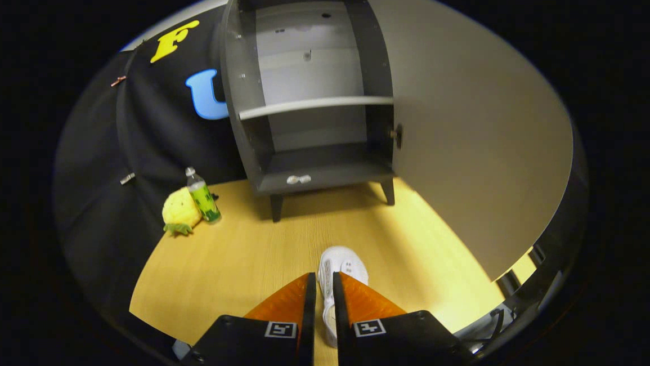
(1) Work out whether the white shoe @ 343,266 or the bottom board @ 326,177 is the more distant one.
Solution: The bottom board
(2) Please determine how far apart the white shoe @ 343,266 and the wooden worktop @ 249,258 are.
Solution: 23.5 centimetres
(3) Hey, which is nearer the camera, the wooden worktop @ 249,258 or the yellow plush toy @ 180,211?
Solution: The wooden worktop
